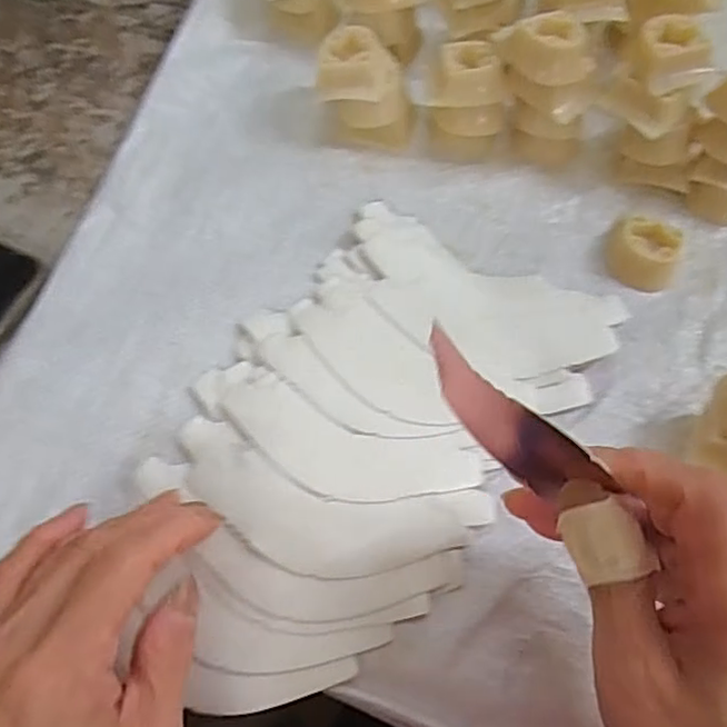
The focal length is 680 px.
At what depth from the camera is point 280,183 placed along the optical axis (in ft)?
1.223

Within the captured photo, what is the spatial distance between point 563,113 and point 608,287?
97 millimetres

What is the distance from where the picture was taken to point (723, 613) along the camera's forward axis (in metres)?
0.180

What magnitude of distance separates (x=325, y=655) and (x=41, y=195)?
0.914ft

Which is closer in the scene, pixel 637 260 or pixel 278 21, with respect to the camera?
pixel 637 260

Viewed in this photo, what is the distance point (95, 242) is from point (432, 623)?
0.806 ft

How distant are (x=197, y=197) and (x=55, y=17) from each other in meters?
0.178

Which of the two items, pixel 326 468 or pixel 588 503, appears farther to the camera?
pixel 326 468

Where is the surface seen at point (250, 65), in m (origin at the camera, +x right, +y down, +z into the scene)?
(-0.068, -0.179, 0.407)

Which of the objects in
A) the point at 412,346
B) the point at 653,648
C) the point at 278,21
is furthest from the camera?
the point at 278,21

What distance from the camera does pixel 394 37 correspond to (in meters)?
0.411

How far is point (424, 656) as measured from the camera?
0.271 meters

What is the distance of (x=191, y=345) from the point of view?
324 mm

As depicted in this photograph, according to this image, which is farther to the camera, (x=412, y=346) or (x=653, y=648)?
(x=412, y=346)

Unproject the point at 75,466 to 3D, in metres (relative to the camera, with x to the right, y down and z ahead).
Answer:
(-0.125, 0.045, 0.295)

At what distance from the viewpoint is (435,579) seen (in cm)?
28.0

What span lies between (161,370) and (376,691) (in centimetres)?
16.8

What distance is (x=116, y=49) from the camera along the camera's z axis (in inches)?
16.46

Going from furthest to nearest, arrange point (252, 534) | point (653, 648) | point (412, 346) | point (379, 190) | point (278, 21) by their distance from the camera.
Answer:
point (278, 21) → point (379, 190) → point (412, 346) → point (252, 534) → point (653, 648)

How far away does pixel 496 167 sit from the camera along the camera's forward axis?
384 millimetres

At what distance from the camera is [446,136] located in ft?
1.274

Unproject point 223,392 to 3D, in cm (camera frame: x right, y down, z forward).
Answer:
(-6.4, 1.4, 31.2)

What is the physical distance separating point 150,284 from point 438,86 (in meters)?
0.182
